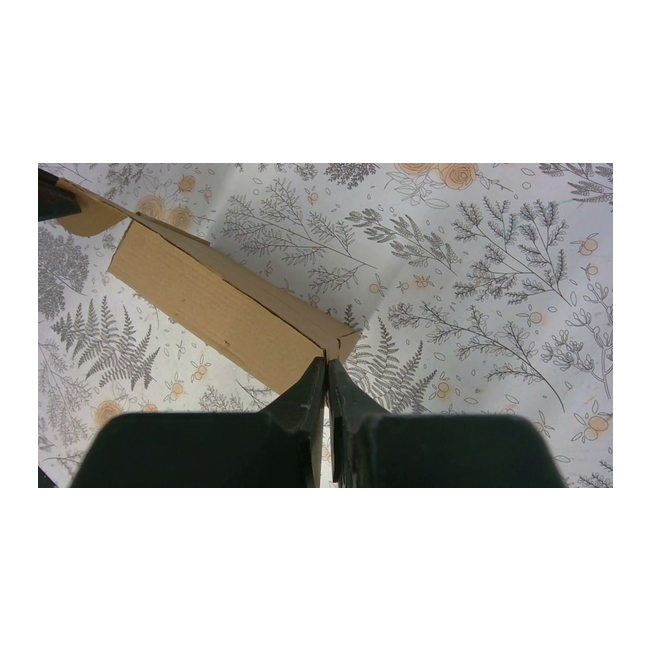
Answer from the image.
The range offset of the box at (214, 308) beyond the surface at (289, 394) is 103 millimetres.
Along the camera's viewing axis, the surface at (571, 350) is 233 millimetres out.
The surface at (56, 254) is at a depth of 355 millimetres.
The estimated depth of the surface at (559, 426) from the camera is 234 millimetres.
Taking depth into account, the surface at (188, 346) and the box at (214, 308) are 137 millimetres apart.
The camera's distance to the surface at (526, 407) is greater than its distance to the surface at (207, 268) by 42 millimetres.
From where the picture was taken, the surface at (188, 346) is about 311 millimetres away.
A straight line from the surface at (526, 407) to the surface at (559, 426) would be 27 millimetres long.
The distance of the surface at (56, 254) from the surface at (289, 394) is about 426 millimetres.
